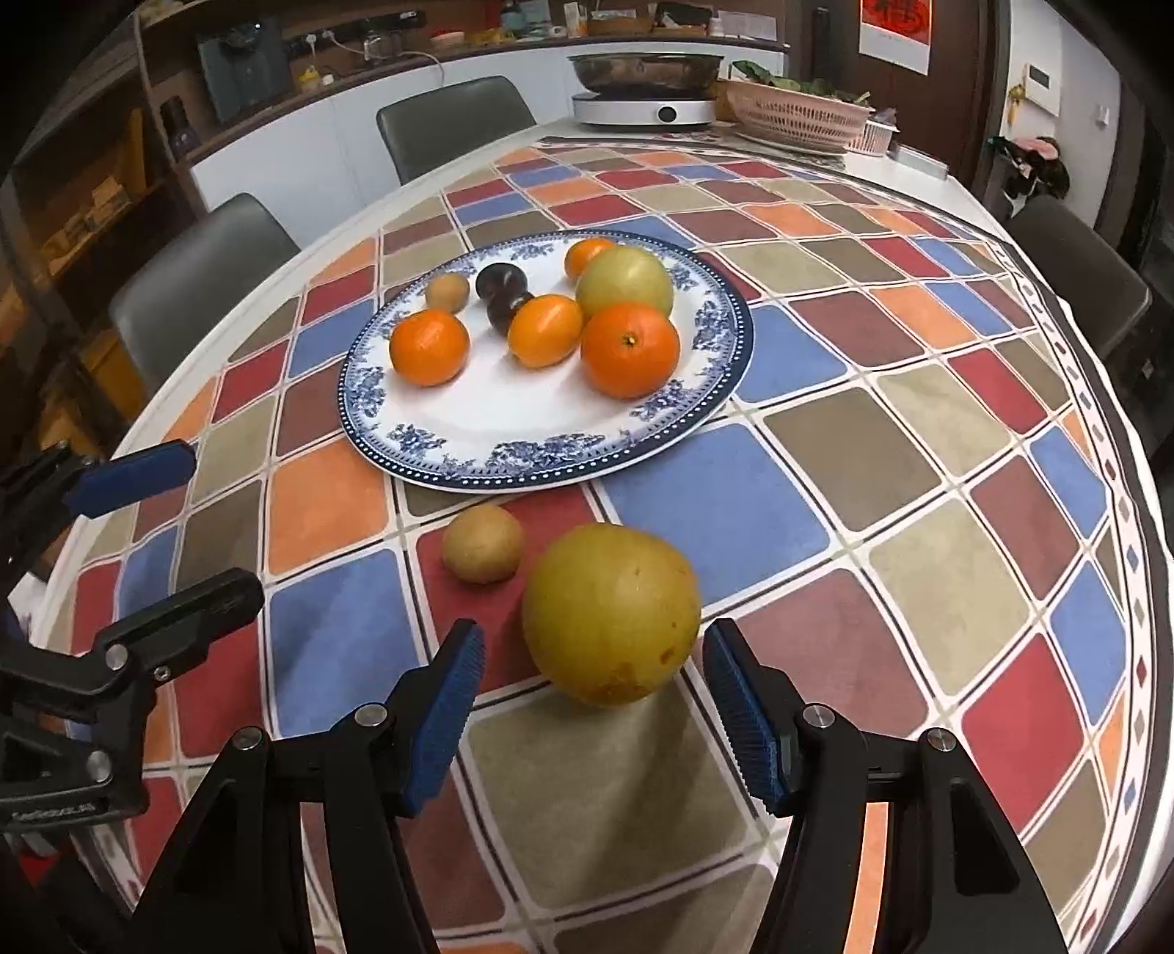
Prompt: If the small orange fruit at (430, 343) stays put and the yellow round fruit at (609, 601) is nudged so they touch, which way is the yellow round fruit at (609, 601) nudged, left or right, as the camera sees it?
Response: left

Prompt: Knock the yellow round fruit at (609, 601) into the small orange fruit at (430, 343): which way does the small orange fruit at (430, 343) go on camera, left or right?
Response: left

